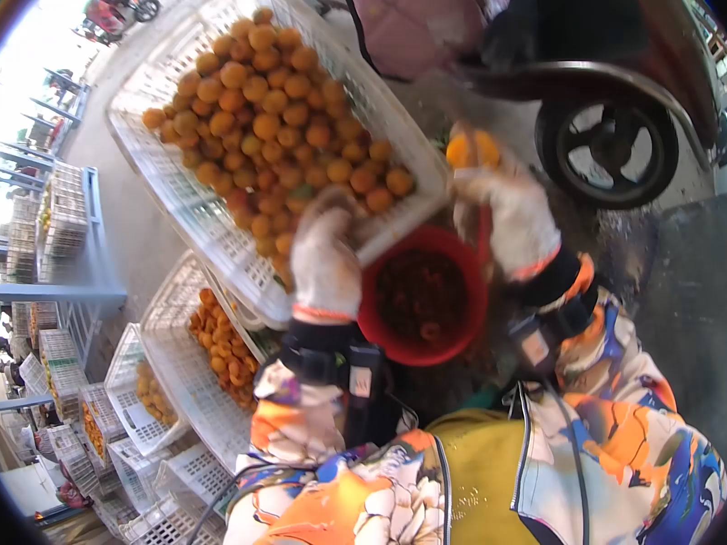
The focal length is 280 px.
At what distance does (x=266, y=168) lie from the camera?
538 mm

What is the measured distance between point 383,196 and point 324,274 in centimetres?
27.2

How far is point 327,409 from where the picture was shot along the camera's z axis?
26.4 cm

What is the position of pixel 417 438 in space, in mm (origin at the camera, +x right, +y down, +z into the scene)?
(57, 180, 258)

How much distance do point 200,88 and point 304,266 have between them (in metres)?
0.406

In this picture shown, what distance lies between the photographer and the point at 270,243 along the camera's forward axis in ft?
1.726

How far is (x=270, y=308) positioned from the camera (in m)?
0.426

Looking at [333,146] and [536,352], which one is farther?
[333,146]

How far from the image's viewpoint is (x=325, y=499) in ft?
0.602

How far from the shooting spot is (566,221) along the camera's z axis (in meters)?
0.671

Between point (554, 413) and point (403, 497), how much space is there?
176 millimetres

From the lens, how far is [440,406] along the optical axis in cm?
72.5

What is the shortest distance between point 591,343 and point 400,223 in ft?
0.959

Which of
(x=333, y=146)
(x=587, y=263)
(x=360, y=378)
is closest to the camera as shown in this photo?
(x=587, y=263)

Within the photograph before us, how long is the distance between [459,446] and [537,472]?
9.5 cm

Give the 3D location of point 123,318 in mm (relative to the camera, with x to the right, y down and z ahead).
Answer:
(-1278, 252, 1054)

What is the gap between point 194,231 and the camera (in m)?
0.372

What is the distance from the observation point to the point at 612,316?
0.186m

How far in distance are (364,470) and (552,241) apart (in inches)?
10.72

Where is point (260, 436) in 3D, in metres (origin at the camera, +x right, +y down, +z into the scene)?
(-0.116, 0.183, 0.258)

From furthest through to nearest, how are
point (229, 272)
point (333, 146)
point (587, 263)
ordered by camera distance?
1. point (333, 146)
2. point (229, 272)
3. point (587, 263)

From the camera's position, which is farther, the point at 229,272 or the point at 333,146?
the point at 333,146
